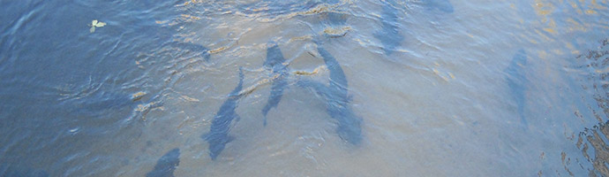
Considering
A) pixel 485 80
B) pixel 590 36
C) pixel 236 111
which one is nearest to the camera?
pixel 236 111

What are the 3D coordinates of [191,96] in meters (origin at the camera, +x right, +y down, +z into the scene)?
(-1.54, 0.10, 4.89)

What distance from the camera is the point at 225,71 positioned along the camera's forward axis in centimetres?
529

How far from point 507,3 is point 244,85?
5881mm

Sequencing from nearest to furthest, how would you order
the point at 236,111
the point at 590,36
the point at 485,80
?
the point at 236,111
the point at 485,80
the point at 590,36

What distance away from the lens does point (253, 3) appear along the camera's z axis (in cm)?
671

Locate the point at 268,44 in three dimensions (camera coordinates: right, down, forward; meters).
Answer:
(-0.58, -0.71, 5.82)

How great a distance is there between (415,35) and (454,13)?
1258mm

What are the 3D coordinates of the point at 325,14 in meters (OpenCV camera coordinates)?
(0.38, -1.35, 6.55)

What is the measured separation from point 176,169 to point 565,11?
797cm

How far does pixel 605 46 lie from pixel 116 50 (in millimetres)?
8436

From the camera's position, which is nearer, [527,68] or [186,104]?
[186,104]

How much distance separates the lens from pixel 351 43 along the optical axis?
19.8ft

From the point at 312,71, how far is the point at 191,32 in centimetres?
211

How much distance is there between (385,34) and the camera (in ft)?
20.8

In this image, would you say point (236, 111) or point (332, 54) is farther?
point (332, 54)

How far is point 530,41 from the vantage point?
6.51 m

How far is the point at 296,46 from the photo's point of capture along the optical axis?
5.85 meters

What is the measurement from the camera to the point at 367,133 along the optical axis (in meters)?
4.64

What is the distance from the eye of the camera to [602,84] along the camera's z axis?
5.75m

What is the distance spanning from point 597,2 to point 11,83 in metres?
10.8

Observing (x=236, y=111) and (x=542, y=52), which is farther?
(x=542, y=52)

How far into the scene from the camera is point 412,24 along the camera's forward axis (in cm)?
664
